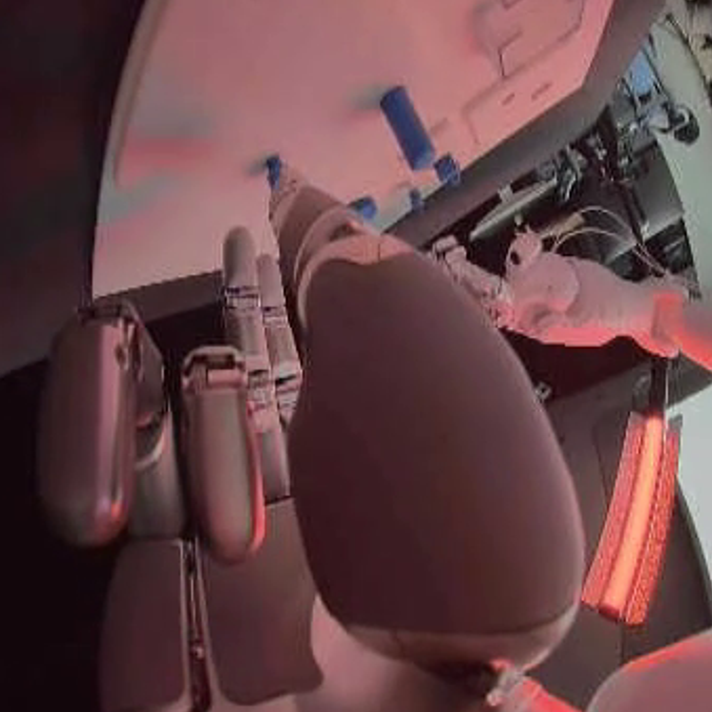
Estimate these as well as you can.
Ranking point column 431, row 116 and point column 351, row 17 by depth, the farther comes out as point column 431, row 116.
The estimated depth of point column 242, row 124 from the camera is 10.3 cm.
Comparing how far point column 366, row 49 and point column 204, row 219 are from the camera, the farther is point column 204, row 219.
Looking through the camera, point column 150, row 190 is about 10.4 cm away.
